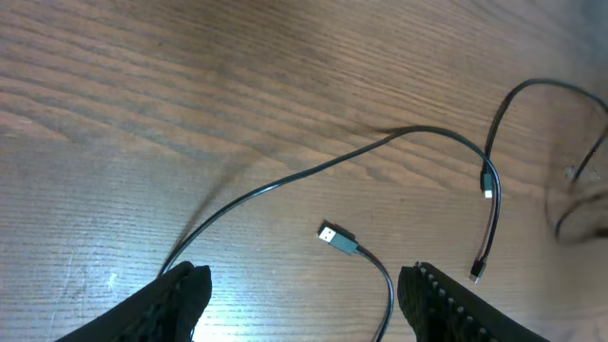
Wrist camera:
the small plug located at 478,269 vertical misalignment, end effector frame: down 19 cm
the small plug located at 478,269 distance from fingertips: 35 cm
